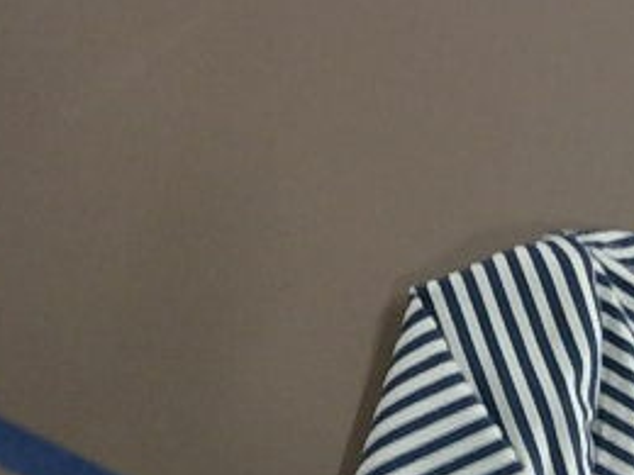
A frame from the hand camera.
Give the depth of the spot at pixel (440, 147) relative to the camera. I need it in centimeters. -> Approx. 31.9 centimeters.
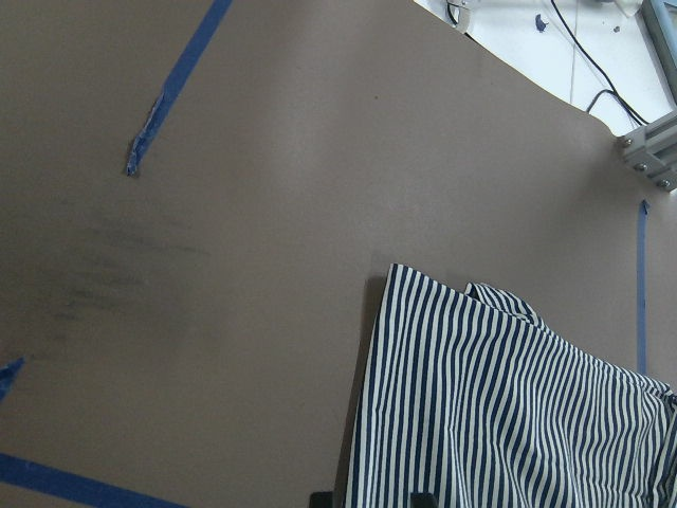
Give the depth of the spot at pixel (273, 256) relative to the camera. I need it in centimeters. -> Approx. 28.4 centimeters.
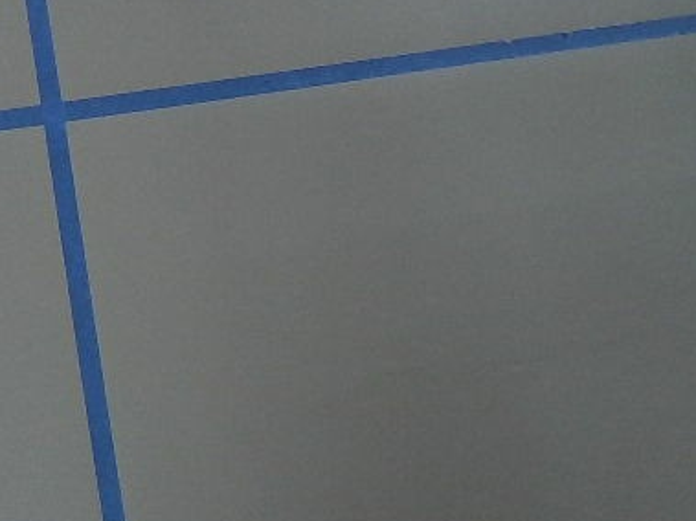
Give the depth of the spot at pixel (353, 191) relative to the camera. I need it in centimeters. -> Approx. 42.9 centimeters.
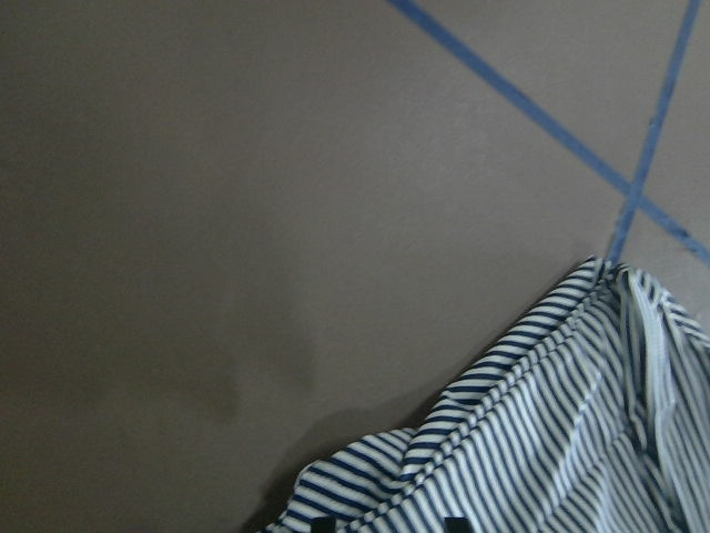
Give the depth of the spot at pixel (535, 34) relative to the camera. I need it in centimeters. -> Approx. 28.5 centimeters.
